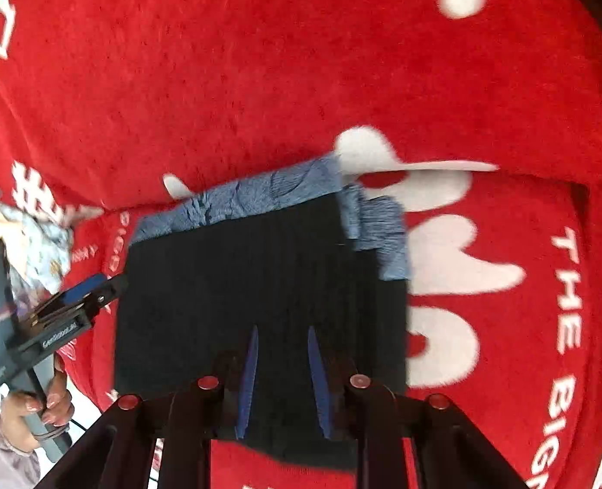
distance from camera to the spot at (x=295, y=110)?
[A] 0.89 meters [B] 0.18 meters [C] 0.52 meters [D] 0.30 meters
B

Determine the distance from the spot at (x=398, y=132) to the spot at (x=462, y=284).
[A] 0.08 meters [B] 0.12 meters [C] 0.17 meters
B

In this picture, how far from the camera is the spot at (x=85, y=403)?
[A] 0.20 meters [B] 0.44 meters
B

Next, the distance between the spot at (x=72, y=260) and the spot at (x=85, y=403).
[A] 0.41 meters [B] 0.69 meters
A

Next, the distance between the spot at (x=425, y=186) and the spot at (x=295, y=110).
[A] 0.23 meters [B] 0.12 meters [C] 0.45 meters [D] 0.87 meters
B

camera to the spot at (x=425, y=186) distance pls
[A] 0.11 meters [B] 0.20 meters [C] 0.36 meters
B

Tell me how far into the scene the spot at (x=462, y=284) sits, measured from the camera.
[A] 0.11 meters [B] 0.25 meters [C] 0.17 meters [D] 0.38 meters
C

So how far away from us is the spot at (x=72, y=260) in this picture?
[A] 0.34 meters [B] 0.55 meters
B

